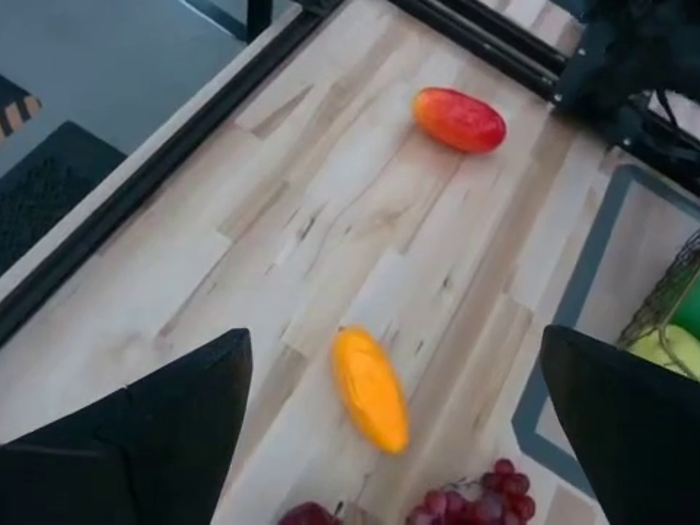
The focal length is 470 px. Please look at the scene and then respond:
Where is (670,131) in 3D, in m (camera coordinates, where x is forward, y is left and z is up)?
(0.644, -0.441, 0.180)

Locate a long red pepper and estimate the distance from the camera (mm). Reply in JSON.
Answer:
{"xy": [460, 120], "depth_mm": 539}

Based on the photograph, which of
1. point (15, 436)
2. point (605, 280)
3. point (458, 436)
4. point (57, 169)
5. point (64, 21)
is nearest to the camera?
point (15, 436)

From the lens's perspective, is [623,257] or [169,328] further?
[623,257]

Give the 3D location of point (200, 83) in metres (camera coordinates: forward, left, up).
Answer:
(1.612, 0.509, 0.608)

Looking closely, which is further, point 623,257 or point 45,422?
point 623,257

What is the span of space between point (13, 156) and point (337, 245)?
1.322 meters

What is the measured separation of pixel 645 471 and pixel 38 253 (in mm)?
483

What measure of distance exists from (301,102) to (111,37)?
1425mm

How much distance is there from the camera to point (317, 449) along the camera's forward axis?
421mm

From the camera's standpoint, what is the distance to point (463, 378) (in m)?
0.475

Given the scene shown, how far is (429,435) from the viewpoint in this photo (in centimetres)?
44.6

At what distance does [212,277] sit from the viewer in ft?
1.510

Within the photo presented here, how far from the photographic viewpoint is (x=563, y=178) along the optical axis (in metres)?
0.604

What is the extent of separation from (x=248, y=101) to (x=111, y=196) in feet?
0.624

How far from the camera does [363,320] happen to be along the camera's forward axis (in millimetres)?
477

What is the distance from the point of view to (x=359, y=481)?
418 millimetres

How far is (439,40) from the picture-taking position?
2.144ft
